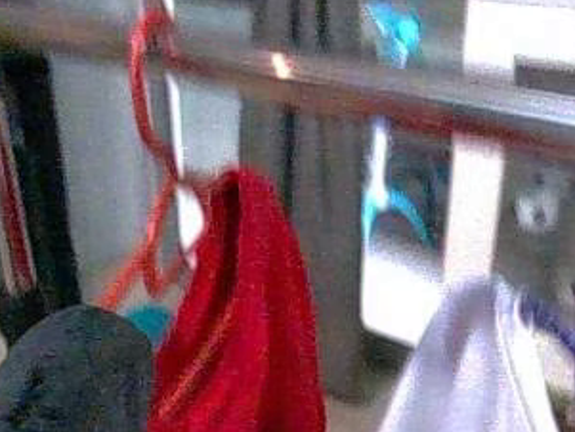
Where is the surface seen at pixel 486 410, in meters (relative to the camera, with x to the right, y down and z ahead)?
(0.081, 0.080, 0.307)

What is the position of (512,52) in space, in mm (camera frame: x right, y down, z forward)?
(226, -163, 773)

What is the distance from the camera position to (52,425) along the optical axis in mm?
72

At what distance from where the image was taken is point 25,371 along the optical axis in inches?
3.16

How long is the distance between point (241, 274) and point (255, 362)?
0.040m

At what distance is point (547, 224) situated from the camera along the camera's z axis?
84.0 centimetres

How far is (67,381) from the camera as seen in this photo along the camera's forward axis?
0.261 ft

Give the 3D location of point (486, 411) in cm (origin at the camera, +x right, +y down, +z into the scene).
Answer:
(8.1, 8.0, 30.7)

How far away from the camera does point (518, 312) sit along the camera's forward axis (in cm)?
30.2

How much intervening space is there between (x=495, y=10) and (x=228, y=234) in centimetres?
52.2

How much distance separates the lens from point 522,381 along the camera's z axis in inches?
11.25

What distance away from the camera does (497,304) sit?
1.020 feet

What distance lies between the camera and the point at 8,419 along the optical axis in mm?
71

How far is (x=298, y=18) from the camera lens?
3.945 feet
